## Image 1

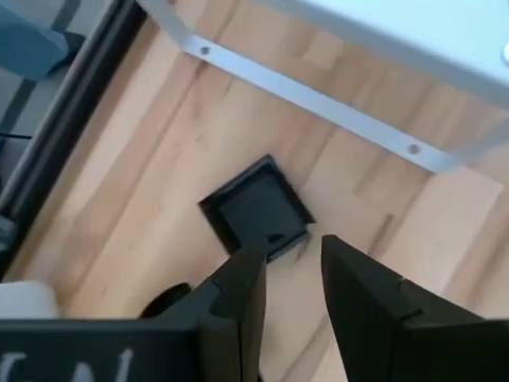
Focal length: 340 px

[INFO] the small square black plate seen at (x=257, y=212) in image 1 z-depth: 24 centimeters
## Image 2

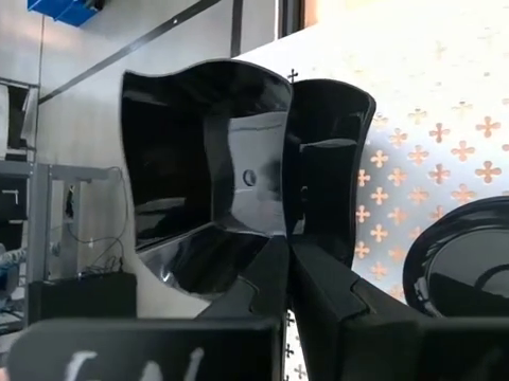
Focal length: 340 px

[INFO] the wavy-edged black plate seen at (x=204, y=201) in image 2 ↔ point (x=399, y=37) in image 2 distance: 11 centimeters
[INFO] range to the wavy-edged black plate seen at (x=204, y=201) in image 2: 15 centimeters
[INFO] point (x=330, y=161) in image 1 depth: 24 centimeters
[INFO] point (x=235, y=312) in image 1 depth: 6 centimeters
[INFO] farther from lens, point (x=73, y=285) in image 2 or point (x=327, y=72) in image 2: point (x=73, y=285) in image 2
